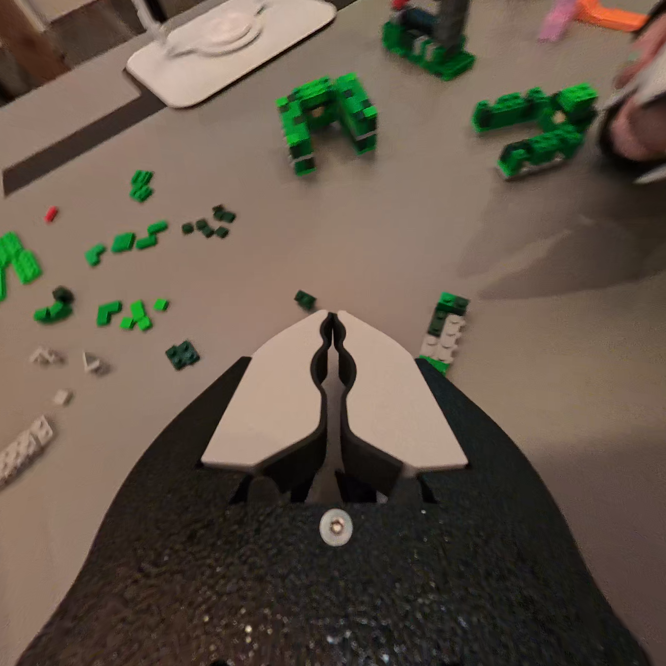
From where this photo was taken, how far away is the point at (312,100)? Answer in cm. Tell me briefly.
The estimated depth of the point at (312,100) from the camera is 22.5 cm.

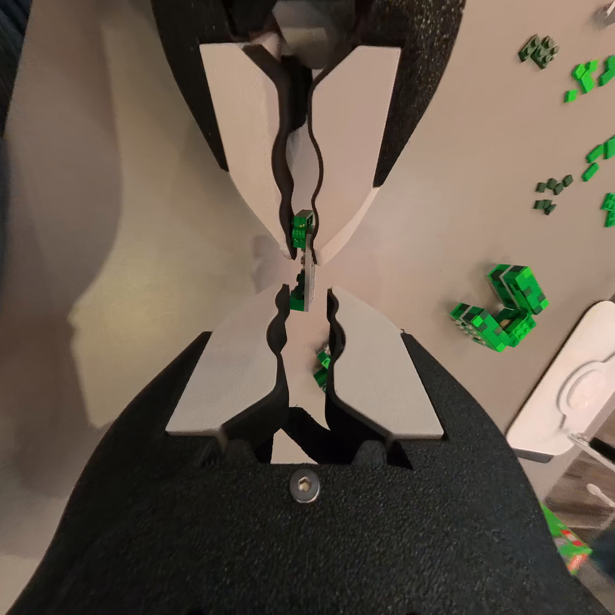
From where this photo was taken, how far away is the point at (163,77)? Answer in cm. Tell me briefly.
The estimated depth of the point at (163,77) from the camera is 15.0 cm.

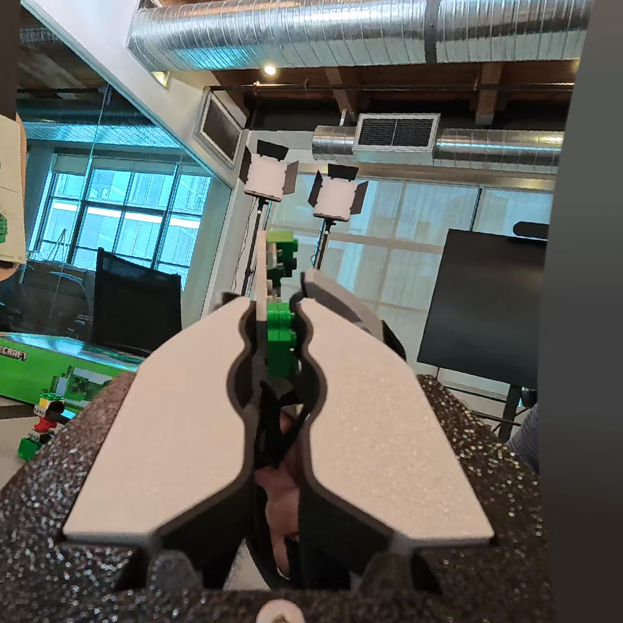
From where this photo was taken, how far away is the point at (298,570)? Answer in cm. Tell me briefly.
The estimated depth of the point at (298,570) from the camera is 16.3 cm.

